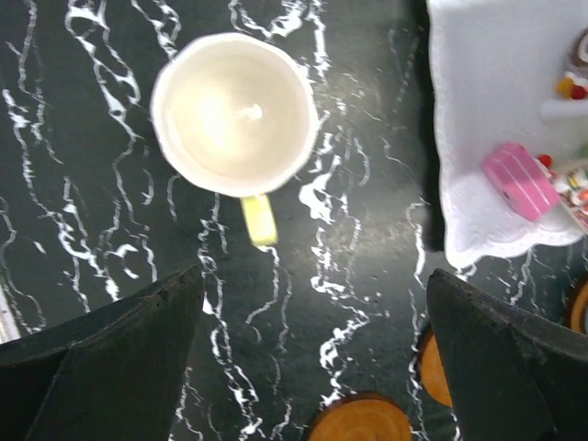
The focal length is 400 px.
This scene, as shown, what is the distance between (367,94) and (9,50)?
26.1 cm

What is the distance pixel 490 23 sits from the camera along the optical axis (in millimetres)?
322

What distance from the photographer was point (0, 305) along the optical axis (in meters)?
0.328

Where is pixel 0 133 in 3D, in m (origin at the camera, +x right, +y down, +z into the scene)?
(-0.211, -0.062, 0.298)

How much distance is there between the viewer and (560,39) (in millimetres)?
332

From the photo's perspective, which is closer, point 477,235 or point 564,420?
point 564,420

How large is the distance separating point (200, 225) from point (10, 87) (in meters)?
0.163

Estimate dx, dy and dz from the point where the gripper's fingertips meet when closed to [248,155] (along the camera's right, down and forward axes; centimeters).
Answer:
(-3.4, -5.8, 9.2)

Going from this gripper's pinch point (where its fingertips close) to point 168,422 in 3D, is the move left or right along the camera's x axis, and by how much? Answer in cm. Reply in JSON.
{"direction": "left", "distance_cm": 4.4}

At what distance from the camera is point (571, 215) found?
351 mm

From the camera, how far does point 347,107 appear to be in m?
0.325

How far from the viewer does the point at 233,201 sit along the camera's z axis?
13.03 inches

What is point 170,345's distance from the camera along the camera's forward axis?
4.62 inches

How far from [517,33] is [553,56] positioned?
4.1 centimetres

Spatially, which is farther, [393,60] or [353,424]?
[353,424]

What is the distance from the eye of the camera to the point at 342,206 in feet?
1.127

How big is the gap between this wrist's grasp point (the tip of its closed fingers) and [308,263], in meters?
0.203

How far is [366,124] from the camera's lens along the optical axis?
33.0 cm

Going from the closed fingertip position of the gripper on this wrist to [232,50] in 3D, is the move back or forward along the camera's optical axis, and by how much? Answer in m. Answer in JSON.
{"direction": "forward", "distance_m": 0.057}

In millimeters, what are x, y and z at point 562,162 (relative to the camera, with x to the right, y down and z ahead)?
(248, -54, 348)

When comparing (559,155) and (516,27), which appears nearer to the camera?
(516,27)

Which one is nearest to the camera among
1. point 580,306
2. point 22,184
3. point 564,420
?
point 564,420

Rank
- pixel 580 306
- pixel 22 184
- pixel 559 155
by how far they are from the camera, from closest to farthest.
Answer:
pixel 22 184 → pixel 559 155 → pixel 580 306

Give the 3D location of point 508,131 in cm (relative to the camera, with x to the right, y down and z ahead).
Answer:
(19.3, -8.0, 34.4)

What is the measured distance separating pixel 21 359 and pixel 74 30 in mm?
295

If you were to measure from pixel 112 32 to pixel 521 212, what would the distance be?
361mm

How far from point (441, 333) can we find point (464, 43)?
0.930 feet
